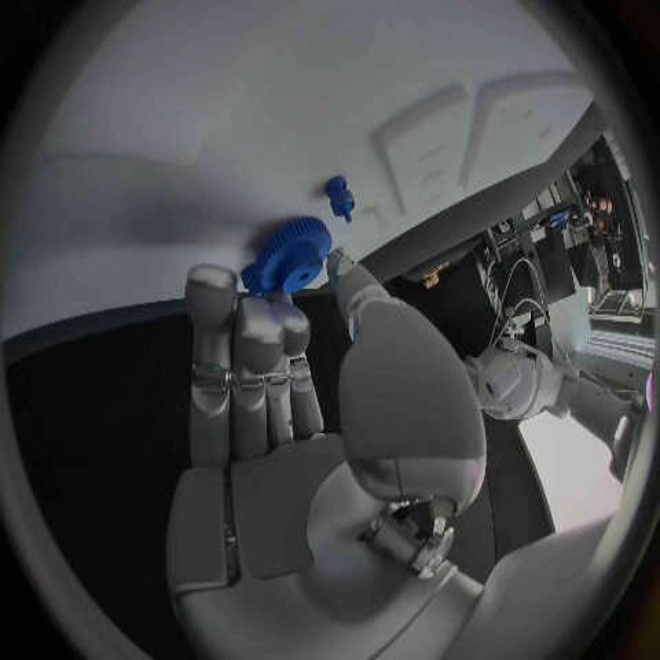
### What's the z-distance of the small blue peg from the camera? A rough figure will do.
The camera is 0.10 m from the small blue peg.

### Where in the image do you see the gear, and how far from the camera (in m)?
(286, 256), 0.13 m

